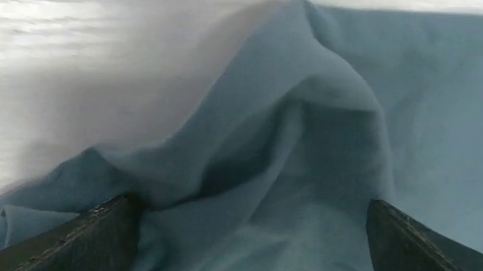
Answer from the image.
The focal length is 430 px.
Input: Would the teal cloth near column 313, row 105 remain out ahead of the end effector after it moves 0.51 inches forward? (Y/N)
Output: Y.
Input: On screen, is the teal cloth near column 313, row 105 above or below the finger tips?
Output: Above.
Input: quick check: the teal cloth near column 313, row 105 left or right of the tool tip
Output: Right.
